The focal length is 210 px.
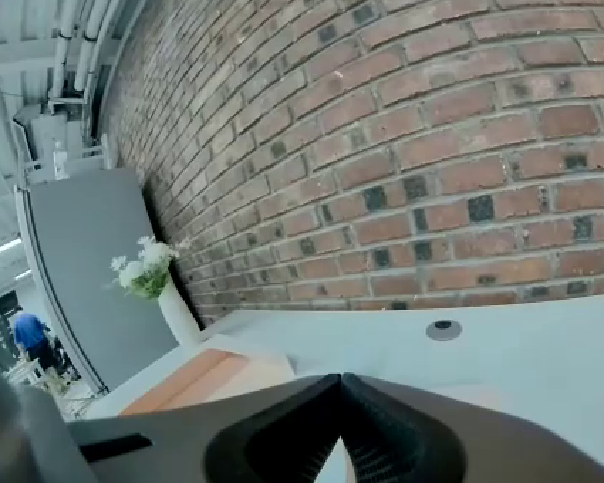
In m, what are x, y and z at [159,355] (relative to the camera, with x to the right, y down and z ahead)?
(-0.667, 0.488, 0.833)

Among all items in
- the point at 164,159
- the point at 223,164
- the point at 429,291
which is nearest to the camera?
the point at 429,291

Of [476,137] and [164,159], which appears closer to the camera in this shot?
[476,137]

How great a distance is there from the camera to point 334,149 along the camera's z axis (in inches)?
16.48

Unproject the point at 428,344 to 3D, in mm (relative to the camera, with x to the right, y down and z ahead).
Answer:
(193, 158, 270)

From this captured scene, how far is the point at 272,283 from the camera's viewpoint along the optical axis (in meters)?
0.65

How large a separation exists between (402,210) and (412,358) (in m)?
0.26

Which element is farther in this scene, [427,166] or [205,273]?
[205,273]

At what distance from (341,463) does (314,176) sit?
0.48 m

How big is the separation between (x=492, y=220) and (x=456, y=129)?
0.533 feet

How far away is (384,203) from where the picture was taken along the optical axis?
0.39 meters

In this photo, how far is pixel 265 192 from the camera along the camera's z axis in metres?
0.56

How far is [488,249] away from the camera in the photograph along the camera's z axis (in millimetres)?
286

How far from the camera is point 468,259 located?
31.1 cm

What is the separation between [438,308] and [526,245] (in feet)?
0.66

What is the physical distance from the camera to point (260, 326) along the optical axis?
1.922 ft

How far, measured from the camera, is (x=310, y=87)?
0.41 meters

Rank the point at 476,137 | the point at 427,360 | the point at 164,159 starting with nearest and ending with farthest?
the point at 427,360 < the point at 476,137 < the point at 164,159

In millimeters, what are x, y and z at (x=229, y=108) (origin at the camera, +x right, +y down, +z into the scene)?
(-207, -367, 561)

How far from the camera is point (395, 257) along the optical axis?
0.40 m

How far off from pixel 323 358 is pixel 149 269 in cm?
46.3

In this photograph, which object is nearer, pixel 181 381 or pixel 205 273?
pixel 181 381

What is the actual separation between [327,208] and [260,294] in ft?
1.27
